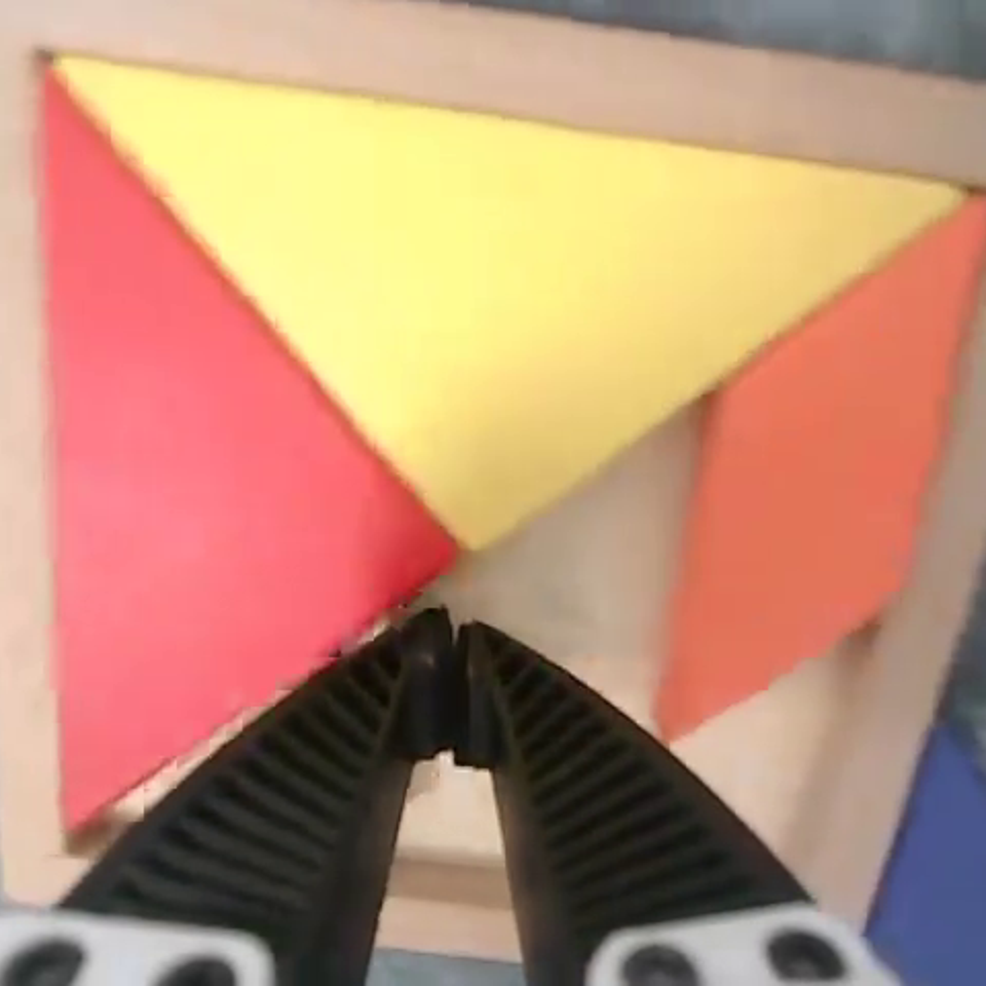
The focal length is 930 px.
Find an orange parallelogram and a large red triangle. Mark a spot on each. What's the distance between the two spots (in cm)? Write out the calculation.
Orange parallelogram: pixel (814, 454), depth ~ 11.0 cm
Large red triangle: pixel (187, 496), depth ~ 11.1 cm
Difference in the image plane ~ 7.4 cm
Depth difference = 11.1 - 11.0 = 0.1 cm
Distance = sqrt(difference in the image plane**2 + depth difference**2) = sqrt(7.4**2 + 0.1**2) = 7.4 cm
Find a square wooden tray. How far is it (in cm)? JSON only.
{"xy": [526, 50], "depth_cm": 9.6}
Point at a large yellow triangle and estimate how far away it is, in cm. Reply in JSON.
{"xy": [487, 270], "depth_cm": 10.3}
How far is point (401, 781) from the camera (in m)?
0.108
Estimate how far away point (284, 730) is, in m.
0.098
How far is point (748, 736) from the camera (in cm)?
12.8
